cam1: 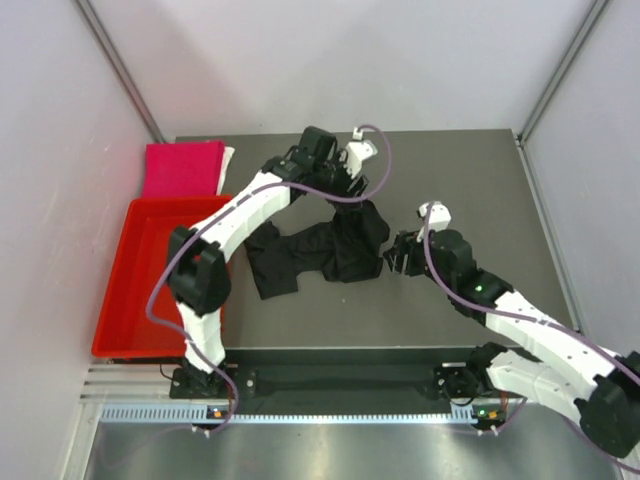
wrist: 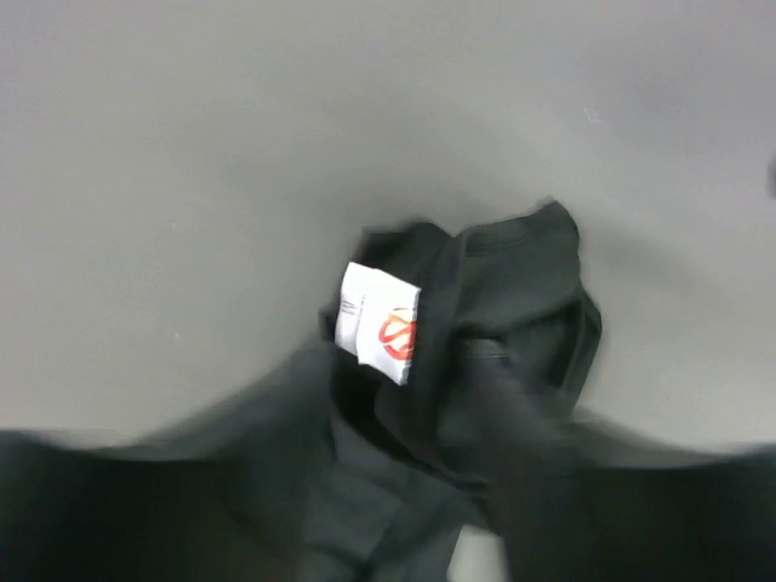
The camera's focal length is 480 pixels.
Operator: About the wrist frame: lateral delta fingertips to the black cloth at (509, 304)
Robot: 62 mm right
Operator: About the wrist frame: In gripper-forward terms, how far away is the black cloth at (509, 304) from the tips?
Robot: 81 mm
